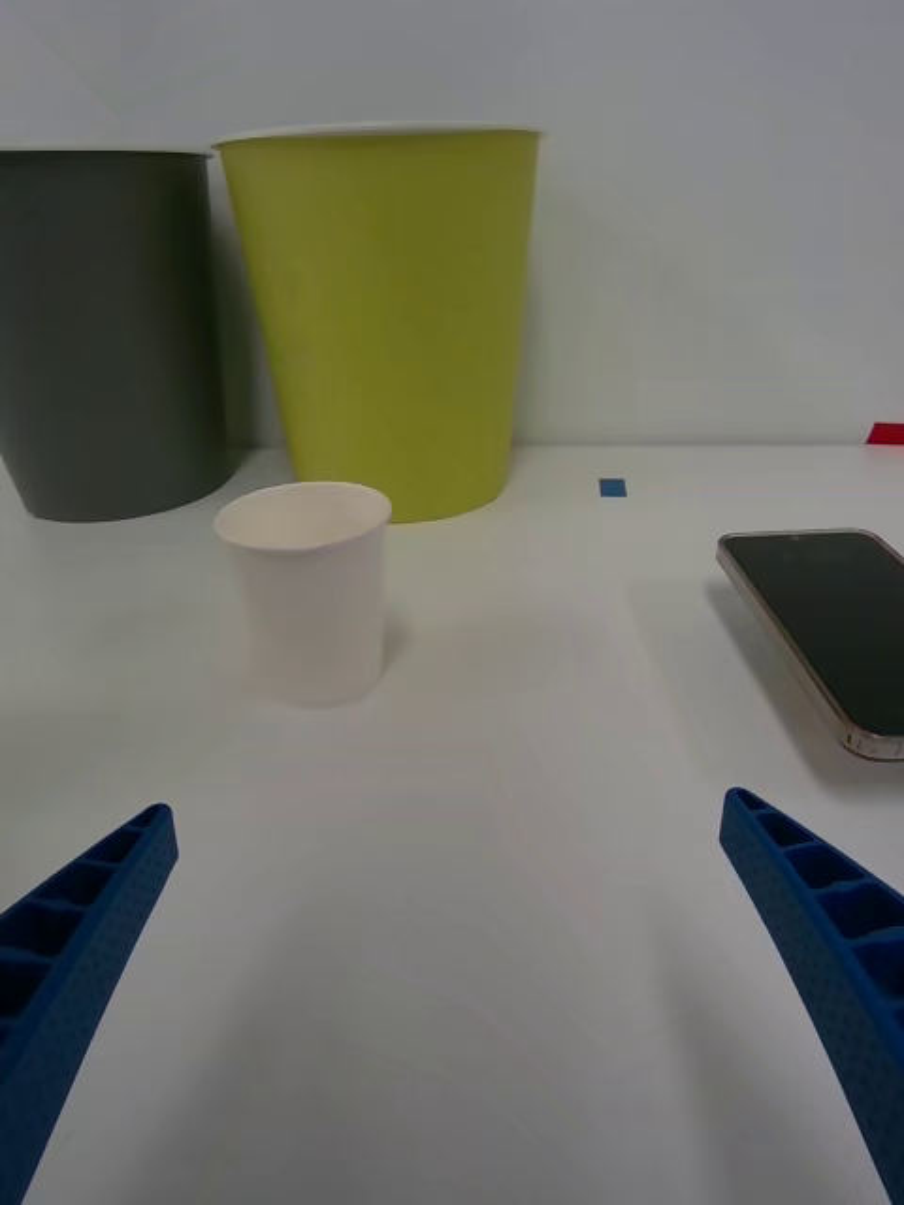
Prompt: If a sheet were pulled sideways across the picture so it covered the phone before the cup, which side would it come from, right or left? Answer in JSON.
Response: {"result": "right"}

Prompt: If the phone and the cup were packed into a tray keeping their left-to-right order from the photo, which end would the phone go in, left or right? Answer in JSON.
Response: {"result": "right"}

